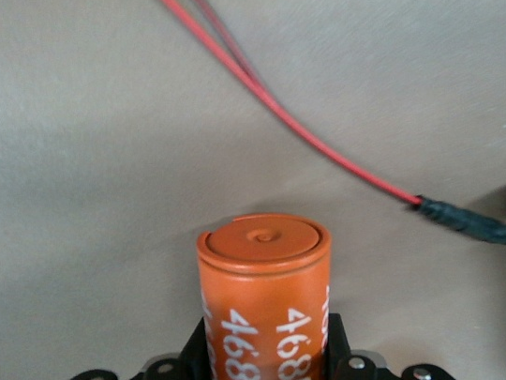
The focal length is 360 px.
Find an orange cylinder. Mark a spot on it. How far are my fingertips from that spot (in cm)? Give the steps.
Where the fingertips would meet: pixel (271, 333), depth ~ 16.4 cm
Orange cylinder: pixel (263, 263), depth ~ 10.7 cm
Forward = object depth - fingertip depth = 10.7 - 16.4 = -5.7 cm
Right of the fingertips ~ 0.1 cm
Down from the fingertips ~ -4.3 cm
Distance = sqrt(forward**2 + right**2 + down**2) = sqrt((-5.7)**2 + 0.1**2 + (-4.3)**2) = 7.1 cm
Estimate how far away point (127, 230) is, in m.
0.145
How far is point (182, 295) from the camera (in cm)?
15.7
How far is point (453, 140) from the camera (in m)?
0.155
